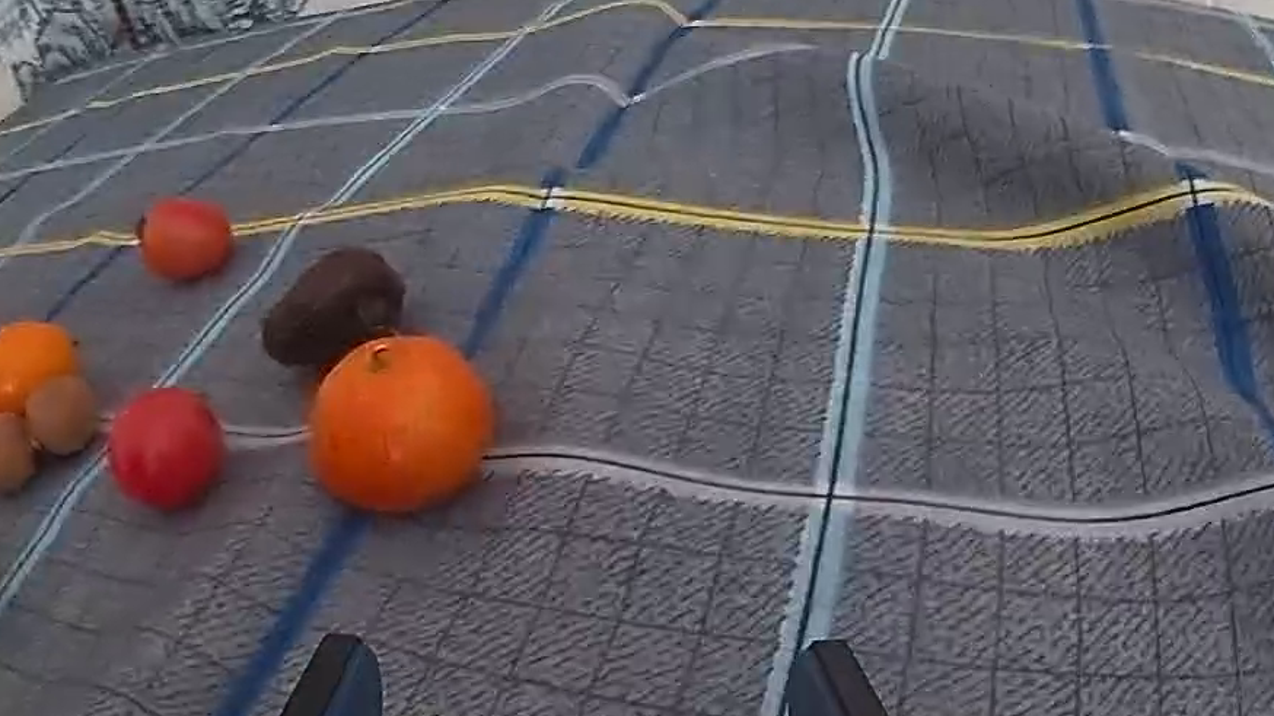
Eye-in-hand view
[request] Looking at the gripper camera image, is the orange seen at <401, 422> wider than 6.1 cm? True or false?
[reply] False
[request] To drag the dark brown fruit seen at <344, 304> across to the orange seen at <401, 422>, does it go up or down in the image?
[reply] Down
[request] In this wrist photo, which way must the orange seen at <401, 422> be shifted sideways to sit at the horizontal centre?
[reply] Right
